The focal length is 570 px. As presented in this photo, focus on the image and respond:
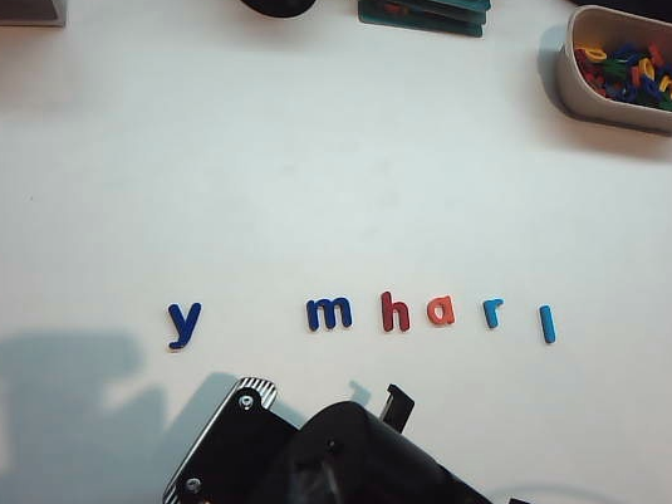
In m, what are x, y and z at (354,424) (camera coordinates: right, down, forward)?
(0.007, 0.065, 0.218)

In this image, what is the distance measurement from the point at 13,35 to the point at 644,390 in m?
0.598

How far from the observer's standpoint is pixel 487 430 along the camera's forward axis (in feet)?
1.461

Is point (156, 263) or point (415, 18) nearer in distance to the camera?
point (156, 263)

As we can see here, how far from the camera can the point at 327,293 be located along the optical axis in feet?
1.481

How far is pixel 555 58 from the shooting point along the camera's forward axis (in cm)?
58.7

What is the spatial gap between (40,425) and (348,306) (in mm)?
224

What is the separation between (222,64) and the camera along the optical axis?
1.626 ft

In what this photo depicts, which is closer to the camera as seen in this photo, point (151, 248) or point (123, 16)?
point (151, 248)

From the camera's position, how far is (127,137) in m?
0.455

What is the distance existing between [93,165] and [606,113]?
18.33 inches

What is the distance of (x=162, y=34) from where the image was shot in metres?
0.491

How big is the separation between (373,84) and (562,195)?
0.206m

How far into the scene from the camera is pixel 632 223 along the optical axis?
0.542 meters

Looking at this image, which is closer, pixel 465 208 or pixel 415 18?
pixel 465 208

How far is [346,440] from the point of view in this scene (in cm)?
21.5

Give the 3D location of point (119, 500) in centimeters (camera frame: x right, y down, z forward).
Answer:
(-13.9, 16.0, 37.7)

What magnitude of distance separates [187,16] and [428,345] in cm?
35.0

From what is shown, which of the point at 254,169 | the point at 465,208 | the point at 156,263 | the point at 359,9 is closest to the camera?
the point at 156,263

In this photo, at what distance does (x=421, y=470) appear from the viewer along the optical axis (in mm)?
204

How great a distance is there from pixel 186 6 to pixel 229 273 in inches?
9.66

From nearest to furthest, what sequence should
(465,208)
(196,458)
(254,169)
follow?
1. (196,458)
2. (254,169)
3. (465,208)

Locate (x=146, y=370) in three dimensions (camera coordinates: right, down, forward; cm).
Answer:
(-13.2, 8.2, 40.5)
